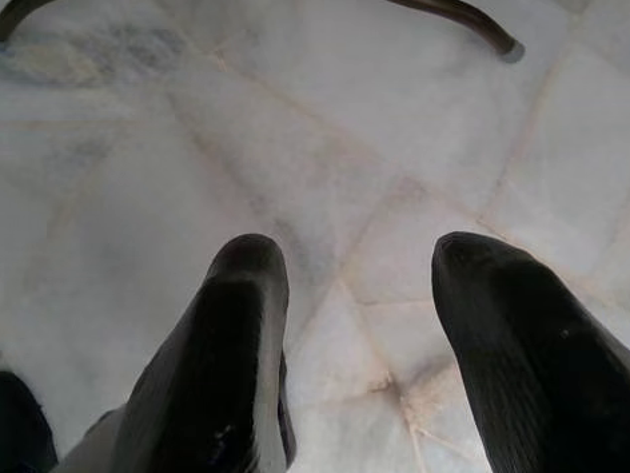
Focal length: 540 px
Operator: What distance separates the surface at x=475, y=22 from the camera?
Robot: 59.6 cm from the camera.
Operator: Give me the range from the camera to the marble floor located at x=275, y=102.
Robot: Maybe 65.9 cm.
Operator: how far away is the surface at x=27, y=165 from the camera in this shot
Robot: Somewhere near 63.8 cm.
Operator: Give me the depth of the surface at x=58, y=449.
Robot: 60.9 cm.
